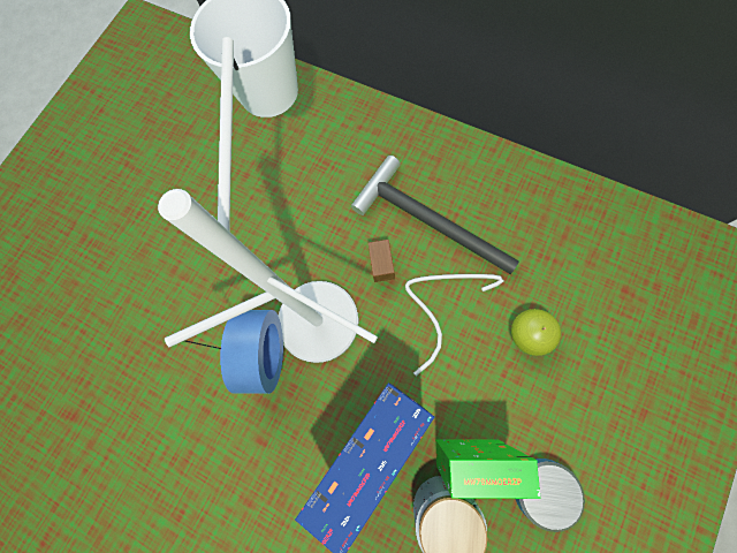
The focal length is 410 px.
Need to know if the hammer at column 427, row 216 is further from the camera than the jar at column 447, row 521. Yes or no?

yes

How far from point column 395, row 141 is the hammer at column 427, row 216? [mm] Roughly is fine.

roughly 166 mm

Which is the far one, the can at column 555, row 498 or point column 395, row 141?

point column 395, row 141

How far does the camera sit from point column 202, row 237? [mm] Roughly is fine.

roughly 264 mm

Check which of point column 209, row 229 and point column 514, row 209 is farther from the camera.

point column 514, row 209

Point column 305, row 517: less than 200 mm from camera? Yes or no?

no

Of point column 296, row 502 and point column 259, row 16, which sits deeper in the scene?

point column 296, row 502

